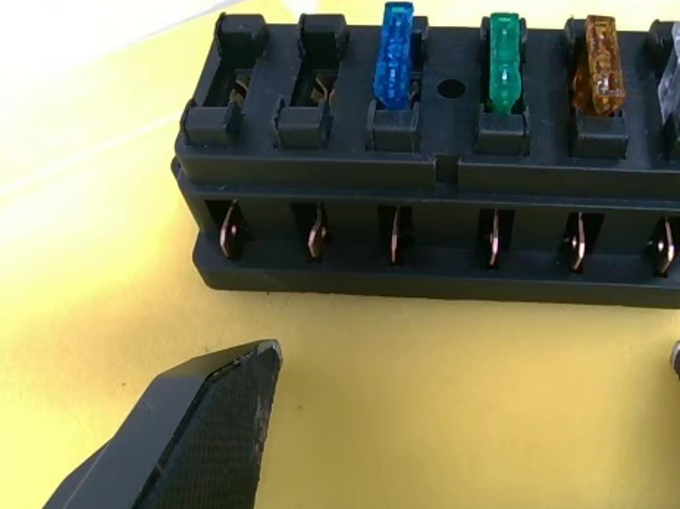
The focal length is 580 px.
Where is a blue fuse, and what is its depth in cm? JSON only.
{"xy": [394, 65], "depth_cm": 9.3}
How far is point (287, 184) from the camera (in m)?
0.10
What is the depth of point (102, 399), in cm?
10.4
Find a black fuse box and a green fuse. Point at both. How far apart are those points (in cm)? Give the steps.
Black fuse box: pixel (319, 189), depth ≈ 9.7 cm
Green fuse: pixel (504, 22), depth ≈ 9.6 cm
Difference across the image ≈ 4.2 cm
Depth difference = 9.7 - 9.6 = 0.1 cm
Straight-line distance = √(difference across the image² + depth difference²) = √(4.2² + 0.1²) = 4.2 cm
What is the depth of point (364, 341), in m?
0.11
